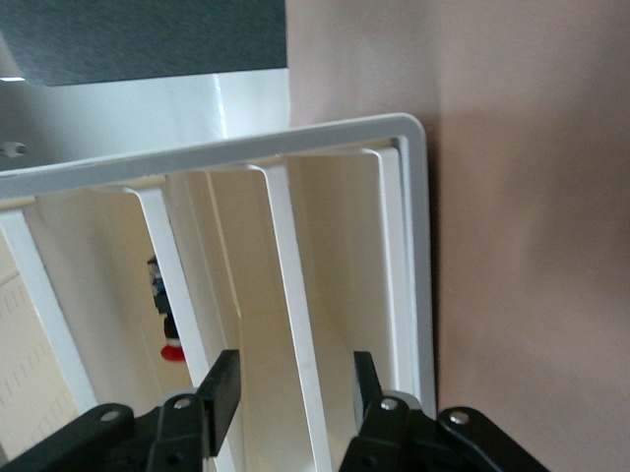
distance from camera to the spot at <467, 307>, in cm? Leave out the unit.
22.1
distance from camera to the spot at <539, 86>, in cm? Leave out the unit.
14.5
distance from camera to the spot at <503, 436>, in cm? Leave out the unit.
9.9
